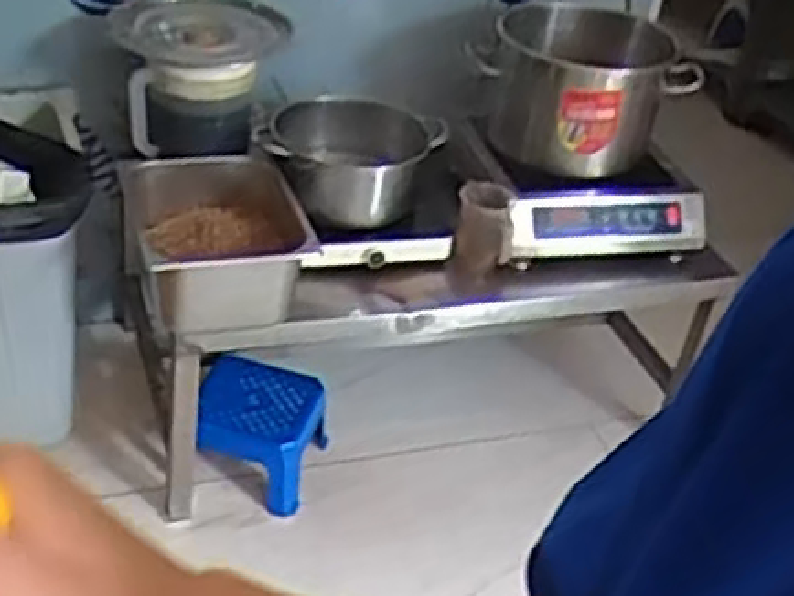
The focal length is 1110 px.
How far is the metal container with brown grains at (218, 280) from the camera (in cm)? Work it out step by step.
Edges: (124, 245), (318, 244)
Actual size: about 30.7 cm
Apparent size = sqrt((318 - 124)^2 + (245 - 244)^2) = 194 px
Depth = focal length * actual size / apparent size = 1110 * 30.7 / 194 = 175.7 cm
